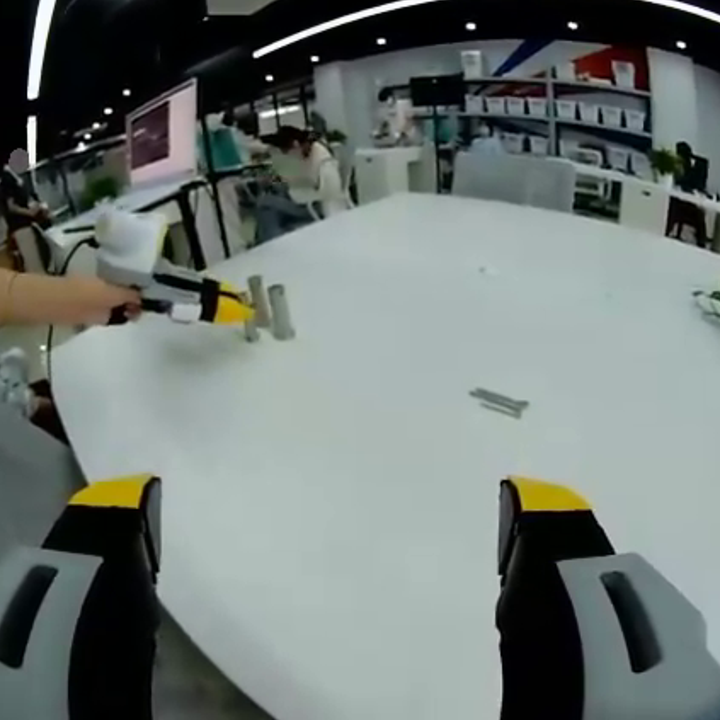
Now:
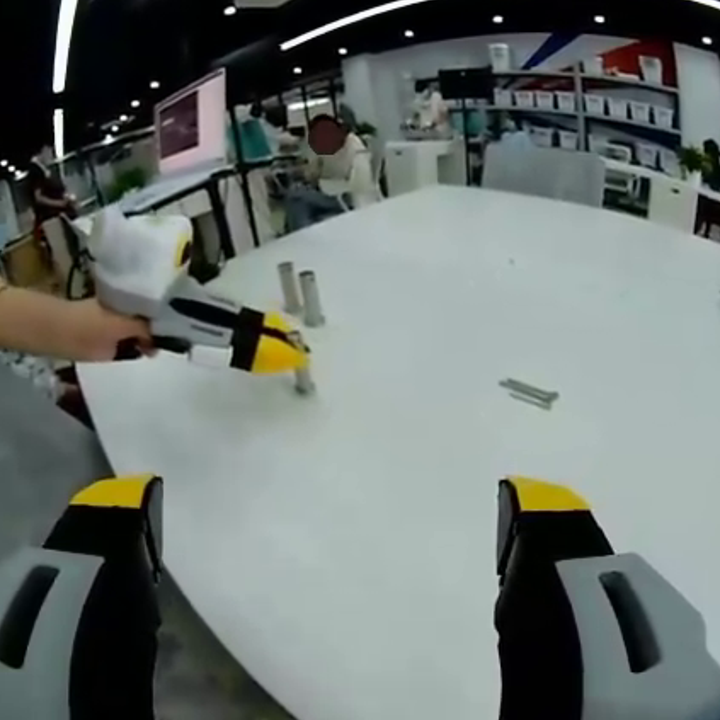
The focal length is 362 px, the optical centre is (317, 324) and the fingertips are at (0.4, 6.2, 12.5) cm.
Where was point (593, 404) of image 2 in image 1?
[566, 410]
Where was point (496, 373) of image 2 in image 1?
[466, 383]
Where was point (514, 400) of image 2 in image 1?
[485, 409]
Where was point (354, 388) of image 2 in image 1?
[327, 398]
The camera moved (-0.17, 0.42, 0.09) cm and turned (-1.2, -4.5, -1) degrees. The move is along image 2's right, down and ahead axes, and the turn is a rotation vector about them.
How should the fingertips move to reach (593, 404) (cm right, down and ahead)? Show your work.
Match in image 1: (566, 410)
Lens distortion: too large to triangulate
Depth by eye: about 24.3 cm
Right of the camera: about 24.0 cm
Down from the camera: about 7.0 cm
Offset = (right, down, depth) - fingertips = (24.0, 7.0, 24.3) - (0.4, 6.2, 12.5) = (23.6, 0.8, 11.8) cm
Between the fingers? no
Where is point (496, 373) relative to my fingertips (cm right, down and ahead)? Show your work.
Match in image 1: (466, 383)
Lens distortion: too large to triangulate
Depth by eye: about 30.8 cm
Right of the camera: about 16.7 cm
Down from the camera: about 4.6 cm
Offset = (right, down, depth) - fingertips = (16.7, 4.6, 30.8) - (0.4, 6.2, 12.5) = (16.3, -1.6, 18.3) cm
Between the fingers? no
